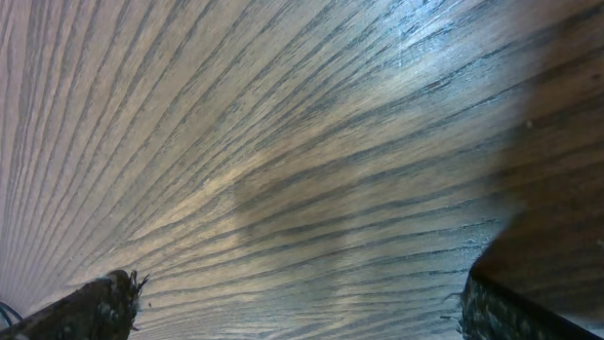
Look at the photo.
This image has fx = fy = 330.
Range to pixel column 82, row 219?
Answer: approximately 21.0 cm
Which lies at a shorter distance from the camera: pixel column 252, row 170 or pixel column 460, row 83?
Answer: pixel column 460, row 83
Between pixel column 37, row 308 and pixel column 135, row 108, which is further from where the shot was taken?
Answer: pixel column 37, row 308
